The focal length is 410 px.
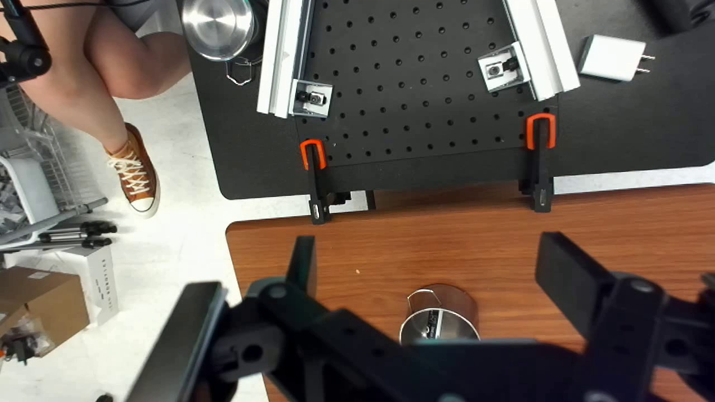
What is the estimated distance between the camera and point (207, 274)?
69.72 inches

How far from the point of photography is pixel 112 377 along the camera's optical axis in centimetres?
213.6

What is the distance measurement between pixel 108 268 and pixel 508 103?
1.958 m

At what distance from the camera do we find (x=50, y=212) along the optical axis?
168.6 cm

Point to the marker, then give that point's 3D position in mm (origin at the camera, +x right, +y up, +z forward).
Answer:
[434, 324], at (88, -141, 472)

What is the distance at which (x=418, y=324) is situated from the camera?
48.2 cm

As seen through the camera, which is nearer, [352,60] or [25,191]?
[352,60]

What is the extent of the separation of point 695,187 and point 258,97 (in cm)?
50.0

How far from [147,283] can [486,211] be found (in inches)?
71.70

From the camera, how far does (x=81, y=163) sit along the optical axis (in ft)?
5.763

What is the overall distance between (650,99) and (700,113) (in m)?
0.049

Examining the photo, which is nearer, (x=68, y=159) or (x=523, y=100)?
(x=523, y=100)

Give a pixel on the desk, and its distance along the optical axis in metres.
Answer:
[357,250], 0.554 metres

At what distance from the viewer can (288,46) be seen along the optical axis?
0.481m

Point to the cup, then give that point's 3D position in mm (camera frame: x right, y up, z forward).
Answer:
(457, 301), at (120, -119, 494)

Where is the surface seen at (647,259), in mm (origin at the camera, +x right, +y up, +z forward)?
(325, -64, 461)

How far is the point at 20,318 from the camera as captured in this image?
1566 millimetres

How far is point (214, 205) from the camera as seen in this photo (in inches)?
65.09

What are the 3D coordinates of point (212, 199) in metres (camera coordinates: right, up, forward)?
(-0.585, 0.014, 1.648)
